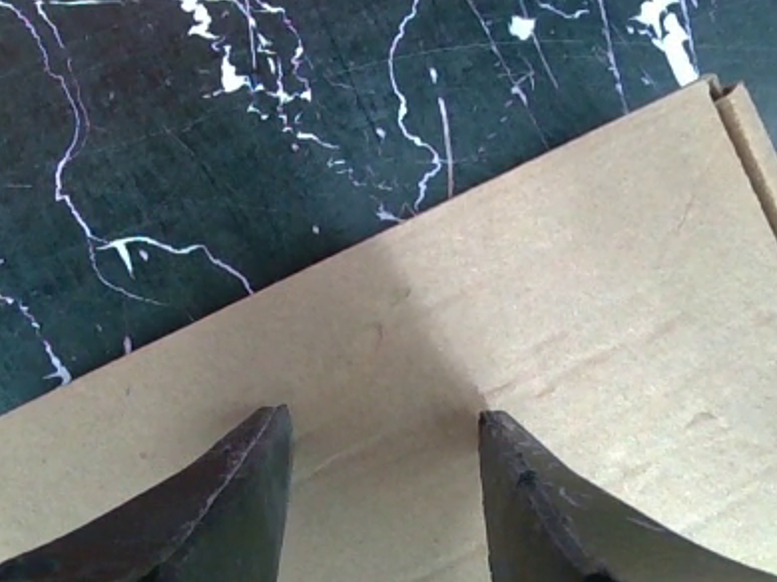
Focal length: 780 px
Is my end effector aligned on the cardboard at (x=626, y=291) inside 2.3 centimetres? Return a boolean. False
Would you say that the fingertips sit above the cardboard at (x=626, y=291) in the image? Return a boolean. False.
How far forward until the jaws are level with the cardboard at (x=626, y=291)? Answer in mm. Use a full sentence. In the pointing direction, the distance still to close between the jaws and the cardboard at (x=626, y=291) is 24 millimetres.
